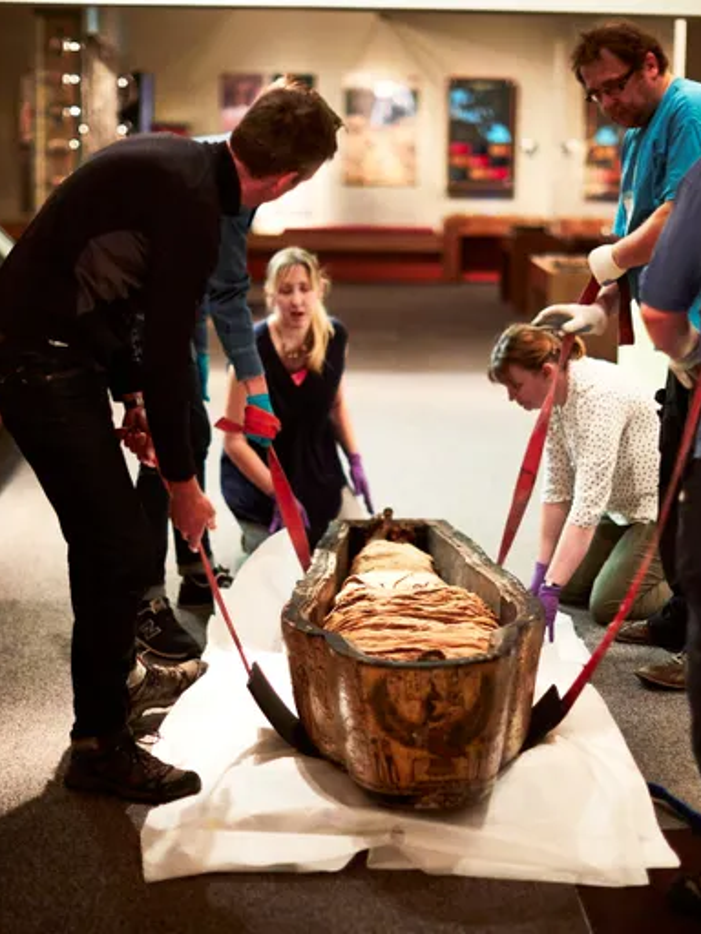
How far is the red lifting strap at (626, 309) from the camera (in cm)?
429.3
